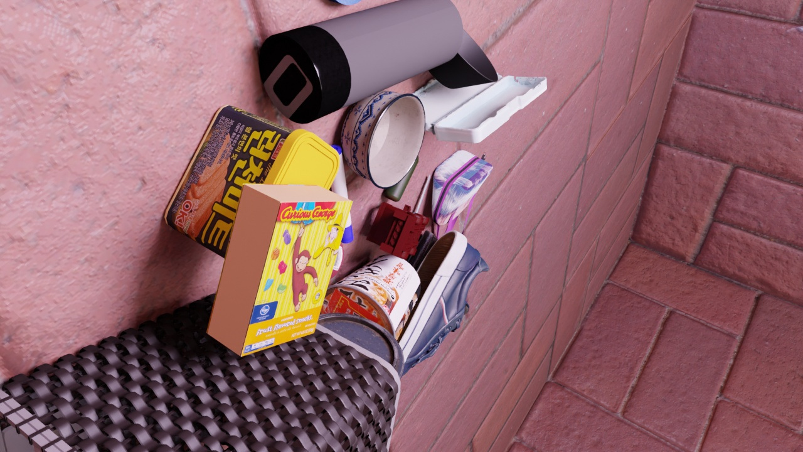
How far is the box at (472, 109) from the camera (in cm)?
77.4
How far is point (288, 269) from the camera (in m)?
0.452
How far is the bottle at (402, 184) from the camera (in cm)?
80.8
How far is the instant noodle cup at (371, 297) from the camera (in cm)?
79.8
